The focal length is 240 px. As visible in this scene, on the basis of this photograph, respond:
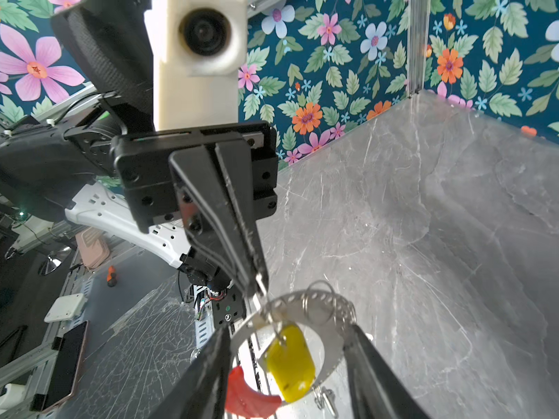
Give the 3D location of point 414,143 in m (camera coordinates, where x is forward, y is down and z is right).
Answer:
(0.609, -0.165, 0.359)

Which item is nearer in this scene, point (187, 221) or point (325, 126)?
point (187, 221)

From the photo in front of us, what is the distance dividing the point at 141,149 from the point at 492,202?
587 millimetres

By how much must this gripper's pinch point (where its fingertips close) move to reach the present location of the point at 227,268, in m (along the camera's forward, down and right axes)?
(0.033, -0.018, -0.029)

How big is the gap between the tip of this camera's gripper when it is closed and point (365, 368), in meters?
0.035

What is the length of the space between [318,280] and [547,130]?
0.582 m

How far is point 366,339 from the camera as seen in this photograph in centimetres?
7.8

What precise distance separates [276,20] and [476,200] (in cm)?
58.7

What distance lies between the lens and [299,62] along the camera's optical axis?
637mm

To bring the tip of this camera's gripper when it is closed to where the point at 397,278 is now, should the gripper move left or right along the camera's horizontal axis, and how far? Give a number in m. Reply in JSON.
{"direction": "right", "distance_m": 0.218}

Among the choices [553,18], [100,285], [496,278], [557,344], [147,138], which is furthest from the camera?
[100,285]

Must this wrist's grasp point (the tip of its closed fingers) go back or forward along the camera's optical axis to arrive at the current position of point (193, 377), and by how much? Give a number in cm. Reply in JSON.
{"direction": "back", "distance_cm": 2.8}

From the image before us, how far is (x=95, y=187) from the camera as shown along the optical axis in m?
0.400

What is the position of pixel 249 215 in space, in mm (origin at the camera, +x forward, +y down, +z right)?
(121, 3, -15)

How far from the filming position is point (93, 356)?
57.4cm

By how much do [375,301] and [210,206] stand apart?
40.3cm

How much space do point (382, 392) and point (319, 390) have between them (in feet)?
0.095

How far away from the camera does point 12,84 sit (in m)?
0.486

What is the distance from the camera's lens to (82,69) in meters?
0.176

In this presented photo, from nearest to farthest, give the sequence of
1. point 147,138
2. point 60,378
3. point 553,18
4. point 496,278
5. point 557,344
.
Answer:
1. point 147,138
2. point 557,344
3. point 496,278
4. point 553,18
5. point 60,378

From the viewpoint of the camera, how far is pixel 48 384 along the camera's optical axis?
0.570 m

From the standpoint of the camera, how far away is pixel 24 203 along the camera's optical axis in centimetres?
33.9

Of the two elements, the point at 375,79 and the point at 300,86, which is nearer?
the point at 300,86

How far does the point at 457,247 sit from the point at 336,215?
9.47 inches

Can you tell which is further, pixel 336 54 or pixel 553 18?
pixel 336 54

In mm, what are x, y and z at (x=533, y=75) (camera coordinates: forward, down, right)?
(470, -265, 535)

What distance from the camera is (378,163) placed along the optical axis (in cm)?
61.3
